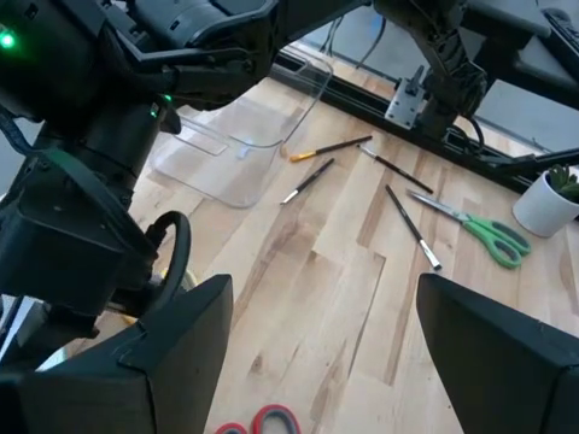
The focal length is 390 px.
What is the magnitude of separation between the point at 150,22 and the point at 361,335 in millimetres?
332

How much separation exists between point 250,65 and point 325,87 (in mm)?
483

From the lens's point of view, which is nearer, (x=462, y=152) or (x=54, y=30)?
(x=54, y=30)

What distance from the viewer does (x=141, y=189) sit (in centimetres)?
45.9

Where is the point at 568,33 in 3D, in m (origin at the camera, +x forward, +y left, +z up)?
(1.047, -0.758, 0.500)

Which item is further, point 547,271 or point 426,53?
point 547,271

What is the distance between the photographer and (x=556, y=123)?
2708 mm

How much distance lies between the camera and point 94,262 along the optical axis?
162mm

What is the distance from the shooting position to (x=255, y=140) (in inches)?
22.70

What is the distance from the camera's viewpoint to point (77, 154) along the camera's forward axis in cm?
19.9

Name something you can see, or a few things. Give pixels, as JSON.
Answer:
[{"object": "clear tray", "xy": [246, 144]}]

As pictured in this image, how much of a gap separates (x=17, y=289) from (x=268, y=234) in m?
0.319

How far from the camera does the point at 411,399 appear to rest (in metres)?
0.367

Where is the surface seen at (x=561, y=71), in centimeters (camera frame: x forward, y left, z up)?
(93.5, -66.0, 35.2)

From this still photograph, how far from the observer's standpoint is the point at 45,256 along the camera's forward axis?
154mm

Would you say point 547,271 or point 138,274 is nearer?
point 138,274

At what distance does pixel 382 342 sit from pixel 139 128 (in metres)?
0.314

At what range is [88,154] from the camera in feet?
0.658
